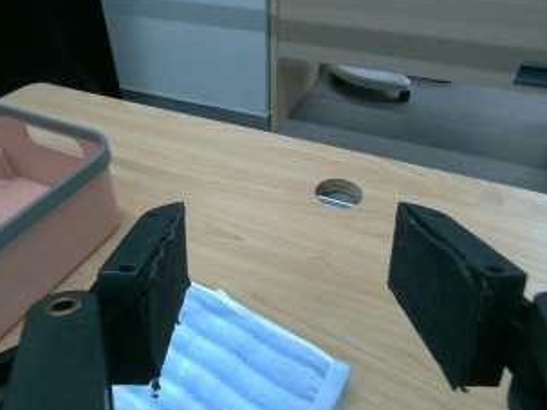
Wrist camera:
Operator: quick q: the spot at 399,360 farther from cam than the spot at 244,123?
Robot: No
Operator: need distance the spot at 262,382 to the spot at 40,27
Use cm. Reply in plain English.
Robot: distance from the spot at 262,382 to the spot at 40,27 is roughly 154.0 centimetres
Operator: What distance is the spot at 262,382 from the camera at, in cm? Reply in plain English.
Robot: The distance from the camera to the spot at 262,382 is 24.8 centimetres.
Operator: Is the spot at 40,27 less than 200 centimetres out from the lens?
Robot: Yes
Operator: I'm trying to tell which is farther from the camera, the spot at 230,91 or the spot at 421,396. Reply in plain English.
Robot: Comparing how far the spot at 230,91 and the spot at 421,396 are from the camera, the farther is the spot at 230,91.
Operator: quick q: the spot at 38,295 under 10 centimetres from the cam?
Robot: No
